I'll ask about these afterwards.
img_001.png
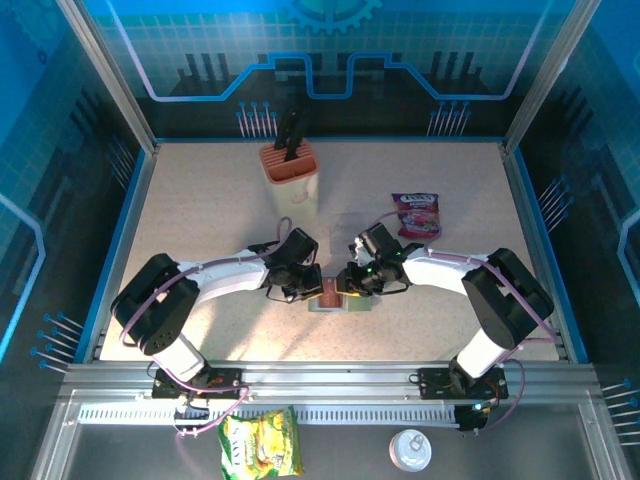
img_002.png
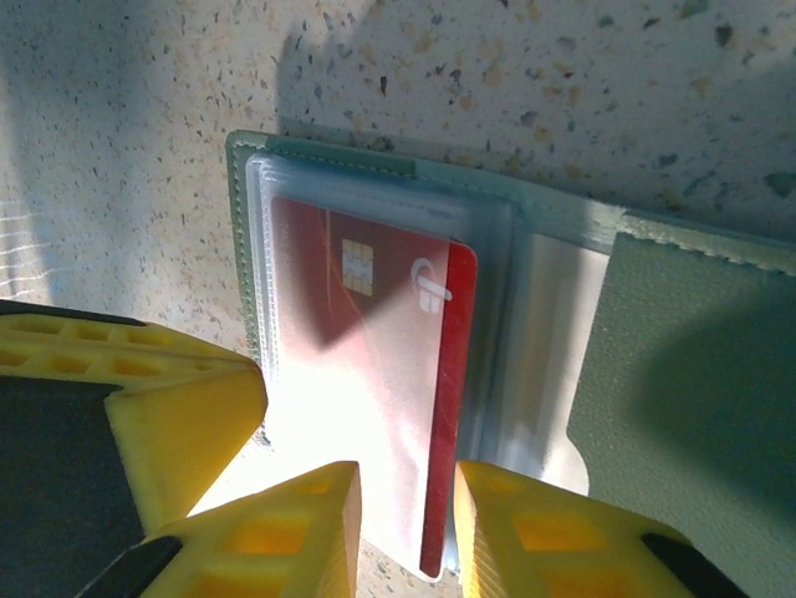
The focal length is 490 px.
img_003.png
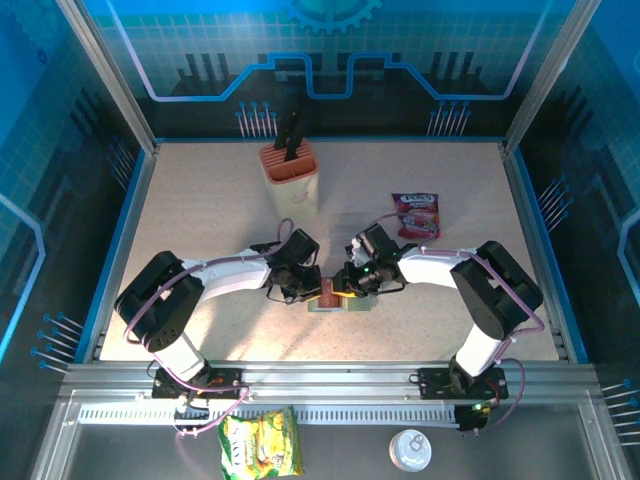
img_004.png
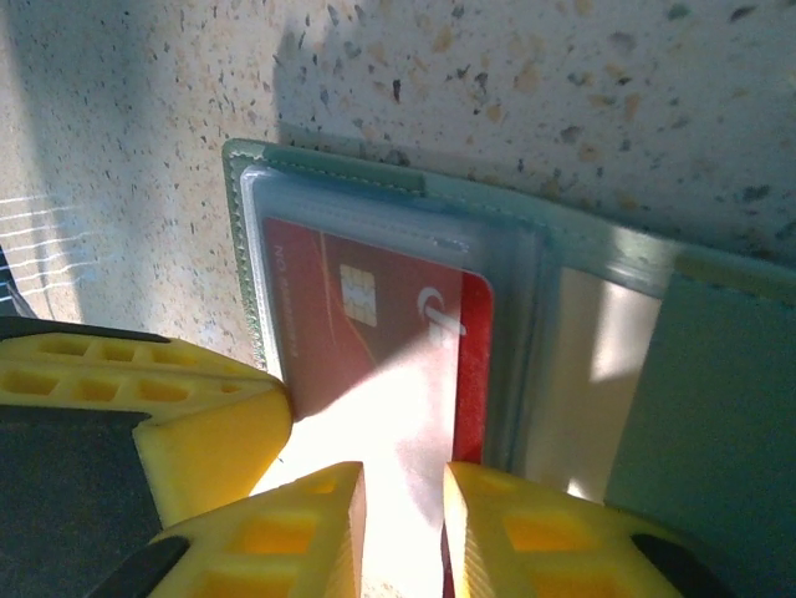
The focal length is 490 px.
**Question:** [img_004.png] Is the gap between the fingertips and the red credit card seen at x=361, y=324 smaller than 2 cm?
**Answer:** no

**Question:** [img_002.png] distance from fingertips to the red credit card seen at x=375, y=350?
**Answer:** 2.9 cm

